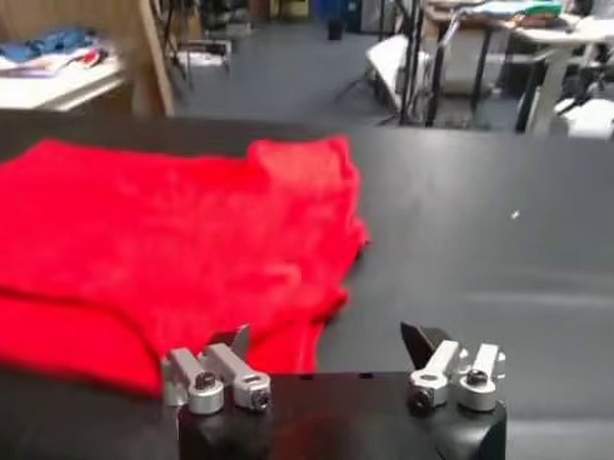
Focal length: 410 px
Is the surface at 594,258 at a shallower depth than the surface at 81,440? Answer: Nope.
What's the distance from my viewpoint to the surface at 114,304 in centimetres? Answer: 37.2
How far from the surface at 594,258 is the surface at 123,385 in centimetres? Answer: 49.0
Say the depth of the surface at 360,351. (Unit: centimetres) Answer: 34.5
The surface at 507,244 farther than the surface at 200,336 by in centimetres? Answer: 13.9
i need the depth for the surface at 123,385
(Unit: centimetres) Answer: 31.1
